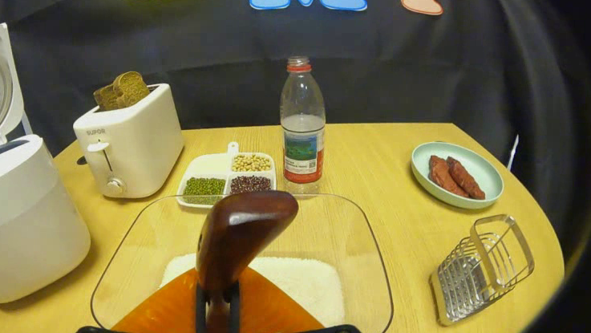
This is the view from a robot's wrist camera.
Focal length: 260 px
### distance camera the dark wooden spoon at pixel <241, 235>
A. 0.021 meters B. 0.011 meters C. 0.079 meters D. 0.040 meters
C

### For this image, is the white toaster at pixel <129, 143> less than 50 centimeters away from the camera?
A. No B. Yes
B

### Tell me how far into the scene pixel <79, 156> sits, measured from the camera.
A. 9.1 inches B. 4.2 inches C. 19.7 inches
C

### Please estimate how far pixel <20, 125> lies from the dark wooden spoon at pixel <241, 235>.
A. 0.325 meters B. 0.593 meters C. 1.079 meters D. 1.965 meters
C

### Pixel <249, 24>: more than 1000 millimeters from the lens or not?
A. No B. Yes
A

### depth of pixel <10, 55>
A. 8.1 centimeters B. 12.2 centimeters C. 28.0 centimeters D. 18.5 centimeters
D

